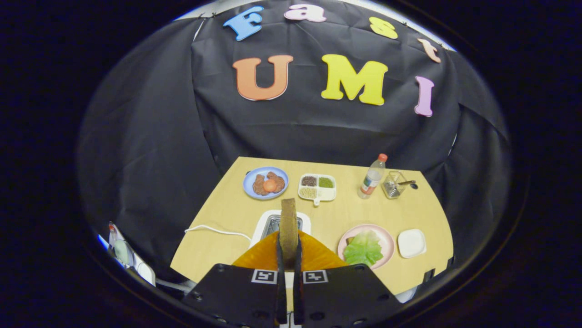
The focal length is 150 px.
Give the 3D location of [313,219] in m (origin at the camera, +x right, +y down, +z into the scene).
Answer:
(0.064, 0.216, 0.498)

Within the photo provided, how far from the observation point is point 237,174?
69.7 centimetres

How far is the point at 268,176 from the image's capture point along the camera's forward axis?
2.190 feet

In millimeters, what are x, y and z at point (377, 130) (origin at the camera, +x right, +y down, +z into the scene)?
(488, -257, 748)

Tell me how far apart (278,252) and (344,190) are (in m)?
0.584

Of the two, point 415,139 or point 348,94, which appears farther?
point 415,139

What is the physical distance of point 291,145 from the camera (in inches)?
34.23

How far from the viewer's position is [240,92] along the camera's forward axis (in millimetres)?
653

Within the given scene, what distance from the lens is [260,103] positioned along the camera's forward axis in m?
0.706

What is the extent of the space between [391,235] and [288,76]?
3.076ft

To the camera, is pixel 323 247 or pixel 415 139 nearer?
pixel 323 247

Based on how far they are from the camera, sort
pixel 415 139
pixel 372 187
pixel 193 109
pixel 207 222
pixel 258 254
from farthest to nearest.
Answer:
pixel 415 139 > pixel 193 109 > pixel 372 187 > pixel 207 222 > pixel 258 254

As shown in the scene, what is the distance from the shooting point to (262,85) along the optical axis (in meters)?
0.636

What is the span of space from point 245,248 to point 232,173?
45.4cm

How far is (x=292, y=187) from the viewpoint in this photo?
638 mm

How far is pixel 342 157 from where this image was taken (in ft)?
2.943

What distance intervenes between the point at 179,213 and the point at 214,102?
768mm

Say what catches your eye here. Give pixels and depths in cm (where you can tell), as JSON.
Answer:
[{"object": "wooden table", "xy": [227, 214], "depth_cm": 48.8}, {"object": "white toaster", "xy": [305, 222], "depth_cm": 31.4}, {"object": "plastic bottle", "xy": [372, 176], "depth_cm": 50.3}, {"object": "glass jar", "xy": [393, 184]}, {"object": "pink plate", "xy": [386, 237], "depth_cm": 37.8}, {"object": "small white tray", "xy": [412, 243]}]
